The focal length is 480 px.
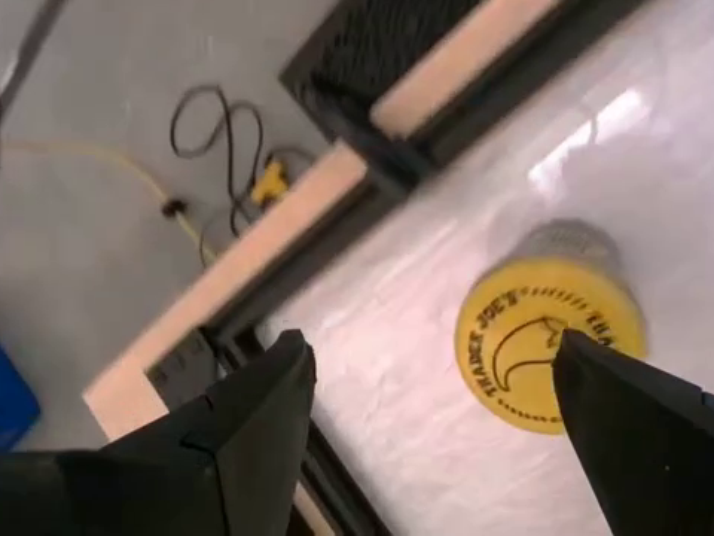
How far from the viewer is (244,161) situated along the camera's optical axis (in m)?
0.32

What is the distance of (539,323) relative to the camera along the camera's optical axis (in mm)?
118

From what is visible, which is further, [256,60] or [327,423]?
[256,60]

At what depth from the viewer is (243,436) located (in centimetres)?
6.7

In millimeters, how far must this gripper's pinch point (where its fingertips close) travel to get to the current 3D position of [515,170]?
132

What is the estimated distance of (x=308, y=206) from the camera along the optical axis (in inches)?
9.38

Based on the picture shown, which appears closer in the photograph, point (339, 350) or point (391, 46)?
point (391, 46)

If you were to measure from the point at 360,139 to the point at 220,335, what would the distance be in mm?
140

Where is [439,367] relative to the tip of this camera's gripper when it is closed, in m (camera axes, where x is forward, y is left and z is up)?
(0.131, -0.024, -0.030)

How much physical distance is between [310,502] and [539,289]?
0.21 m

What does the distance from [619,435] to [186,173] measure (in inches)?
12.93

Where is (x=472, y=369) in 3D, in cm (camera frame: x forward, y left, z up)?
(12.9, -3.1, -2.8)

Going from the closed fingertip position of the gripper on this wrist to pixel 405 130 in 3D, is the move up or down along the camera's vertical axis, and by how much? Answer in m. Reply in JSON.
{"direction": "up", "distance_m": 0.081}

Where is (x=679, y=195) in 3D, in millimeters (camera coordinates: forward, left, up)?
(187, -131, 29)

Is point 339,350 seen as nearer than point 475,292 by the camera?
No

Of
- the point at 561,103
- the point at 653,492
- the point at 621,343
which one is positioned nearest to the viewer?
the point at 653,492

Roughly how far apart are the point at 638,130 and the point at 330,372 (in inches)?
7.41

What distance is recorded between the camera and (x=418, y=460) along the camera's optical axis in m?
0.25

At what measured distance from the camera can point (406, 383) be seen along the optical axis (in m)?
0.25

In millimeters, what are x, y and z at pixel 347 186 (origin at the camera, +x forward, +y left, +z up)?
(227, 4, 38)

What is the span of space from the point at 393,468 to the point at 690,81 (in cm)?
22.8

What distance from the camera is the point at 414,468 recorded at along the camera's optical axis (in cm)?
25.4

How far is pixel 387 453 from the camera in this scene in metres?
0.26

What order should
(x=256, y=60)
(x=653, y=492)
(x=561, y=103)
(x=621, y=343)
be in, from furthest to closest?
(x=256, y=60) > (x=561, y=103) > (x=621, y=343) > (x=653, y=492)

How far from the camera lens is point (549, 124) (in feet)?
0.66

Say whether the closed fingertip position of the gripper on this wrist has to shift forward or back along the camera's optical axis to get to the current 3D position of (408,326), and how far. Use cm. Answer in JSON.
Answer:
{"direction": "forward", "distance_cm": 13.5}

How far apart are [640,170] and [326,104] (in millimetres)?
135
